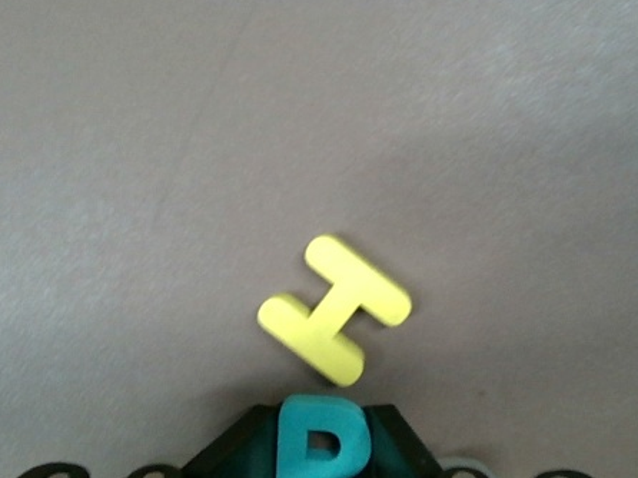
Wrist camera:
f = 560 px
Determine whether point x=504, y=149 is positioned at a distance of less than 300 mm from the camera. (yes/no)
yes

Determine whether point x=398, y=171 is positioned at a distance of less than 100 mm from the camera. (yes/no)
no

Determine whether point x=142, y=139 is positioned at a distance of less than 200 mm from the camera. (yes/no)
yes

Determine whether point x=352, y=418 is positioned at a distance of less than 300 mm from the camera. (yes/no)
yes

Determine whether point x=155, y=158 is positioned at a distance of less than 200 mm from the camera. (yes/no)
yes

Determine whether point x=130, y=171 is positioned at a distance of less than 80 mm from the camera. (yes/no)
no

